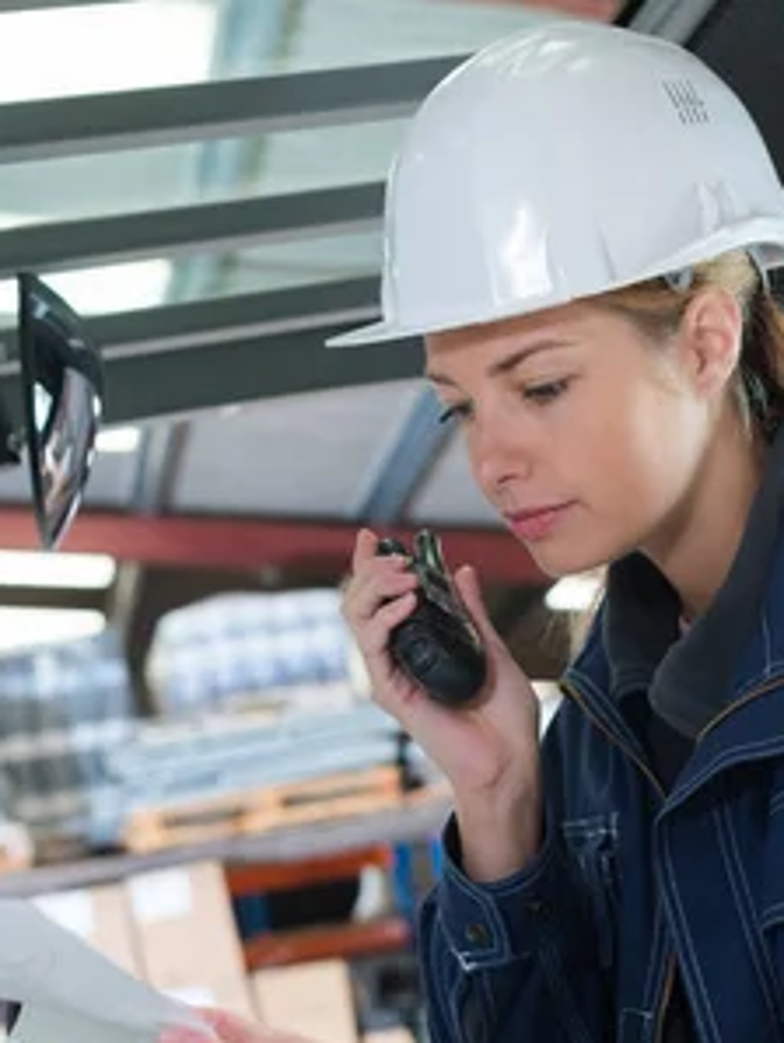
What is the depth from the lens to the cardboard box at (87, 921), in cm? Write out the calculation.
Edges: (31, 898), (145, 976)
Actual span across the view ≈ 39.5 cm
Span in the image = √((145 − 31)² + (976 − 898)²) = 138 px
Focal length ≈ 1960 px
Distance from the camera = focal length × actual span ÷ span in the image = 1960 × 39.5 ÷ 138 = 561.0 cm
